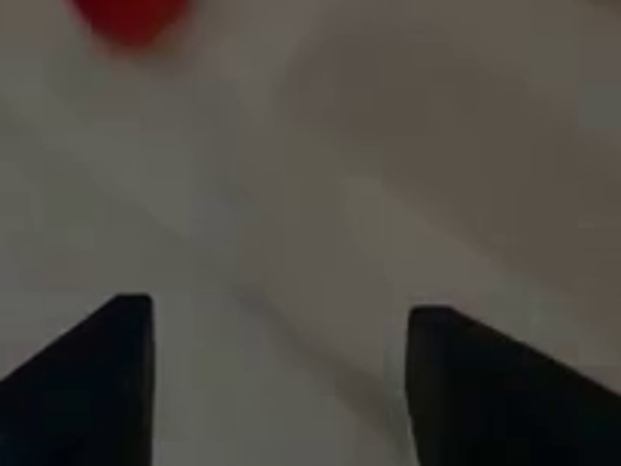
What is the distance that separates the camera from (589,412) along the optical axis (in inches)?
3.19

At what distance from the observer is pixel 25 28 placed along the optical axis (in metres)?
0.316

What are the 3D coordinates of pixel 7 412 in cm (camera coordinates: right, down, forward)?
(-2.3, 1.4, 7.5)

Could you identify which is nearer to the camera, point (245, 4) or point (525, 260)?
point (525, 260)

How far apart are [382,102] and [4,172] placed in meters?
0.122

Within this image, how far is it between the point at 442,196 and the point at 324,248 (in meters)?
0.036

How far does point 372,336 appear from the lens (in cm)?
27.5

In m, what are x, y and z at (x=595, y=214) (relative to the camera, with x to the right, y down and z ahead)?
(0.073, -0.005, 0.267)

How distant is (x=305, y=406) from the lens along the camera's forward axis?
277 millimetres

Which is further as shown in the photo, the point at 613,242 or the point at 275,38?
the point at 275,38

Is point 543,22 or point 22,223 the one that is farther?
point 22,223

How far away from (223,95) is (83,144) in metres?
0.048

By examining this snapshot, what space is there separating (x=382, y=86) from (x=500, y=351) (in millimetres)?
200

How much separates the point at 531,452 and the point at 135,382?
0.034 meters

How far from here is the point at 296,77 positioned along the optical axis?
292mm

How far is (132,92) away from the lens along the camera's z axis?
11.96 inches

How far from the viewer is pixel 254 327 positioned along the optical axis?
283 mm

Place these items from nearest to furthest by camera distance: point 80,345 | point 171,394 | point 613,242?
point 80,345 → point 613,242 → point 171,394

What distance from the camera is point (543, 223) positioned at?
10.61 inches

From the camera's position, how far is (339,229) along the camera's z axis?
282mm

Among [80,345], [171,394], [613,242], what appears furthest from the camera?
[171,394]

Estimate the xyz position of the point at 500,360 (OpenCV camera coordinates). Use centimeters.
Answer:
(1.6, 1.1, 9.0)

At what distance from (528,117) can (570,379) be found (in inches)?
7.68
